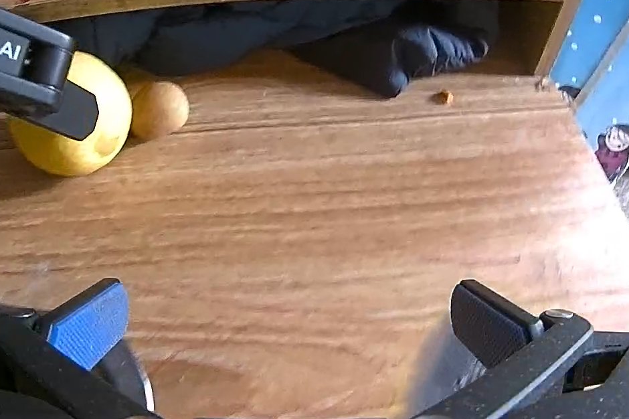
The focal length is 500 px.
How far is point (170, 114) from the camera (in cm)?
22.3
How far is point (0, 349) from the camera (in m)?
0.074
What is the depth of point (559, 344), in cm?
7.5
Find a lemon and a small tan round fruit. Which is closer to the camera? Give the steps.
Lemon: pixel (66, 157), depth ~ 19.1 cm
Small tan round fruit: pixel (158, 106), depth ~ 22.1 cm
Compare the depths: 19.1 < 22.1
Closer to the camera: lemon
